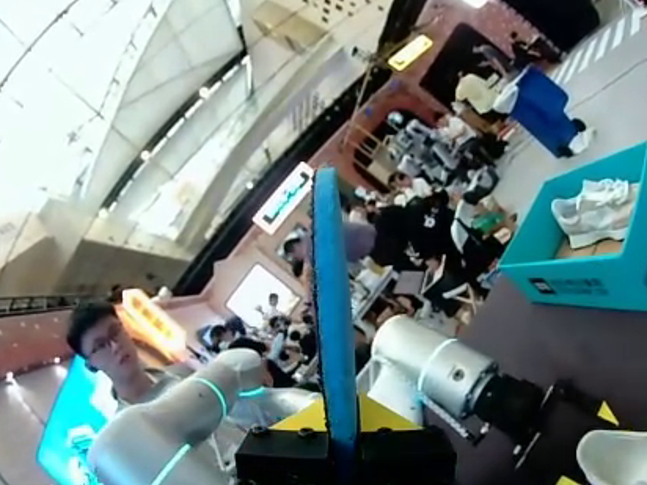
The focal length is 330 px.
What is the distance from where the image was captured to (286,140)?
7847mm

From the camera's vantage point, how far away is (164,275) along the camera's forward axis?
727.4 cm

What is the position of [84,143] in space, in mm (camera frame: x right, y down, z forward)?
(-3729, -1627, 3992)

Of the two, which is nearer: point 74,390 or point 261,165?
point 74,390

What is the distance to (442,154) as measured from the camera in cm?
424.5

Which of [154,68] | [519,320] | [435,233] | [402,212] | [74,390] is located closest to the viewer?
[519,320]

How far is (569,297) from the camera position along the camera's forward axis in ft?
1.733

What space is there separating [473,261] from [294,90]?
5.824 metres

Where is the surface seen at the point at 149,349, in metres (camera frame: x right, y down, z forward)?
(-2.699, 1.563, 4.393)

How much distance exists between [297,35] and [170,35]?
8.913ft

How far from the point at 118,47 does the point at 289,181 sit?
515.6 cm

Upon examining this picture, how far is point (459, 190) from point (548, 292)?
423.7 cm

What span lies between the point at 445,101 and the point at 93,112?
6.586 meters

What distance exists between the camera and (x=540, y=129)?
102.48 inches

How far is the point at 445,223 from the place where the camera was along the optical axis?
1890 millimetres

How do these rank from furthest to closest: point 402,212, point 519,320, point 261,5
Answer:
point 261,5, point 402,212, point 519,320

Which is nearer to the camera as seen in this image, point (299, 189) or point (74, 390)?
point (74, 390)

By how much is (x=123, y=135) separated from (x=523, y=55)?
745.3 cm

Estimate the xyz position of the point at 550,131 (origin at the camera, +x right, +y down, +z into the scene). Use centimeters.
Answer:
(215.0, -114.6, 252.1)

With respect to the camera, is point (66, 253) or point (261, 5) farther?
point (261, 5)

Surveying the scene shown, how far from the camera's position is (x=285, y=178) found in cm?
794.7

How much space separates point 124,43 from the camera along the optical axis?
3475 mm

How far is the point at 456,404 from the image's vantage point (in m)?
0.368
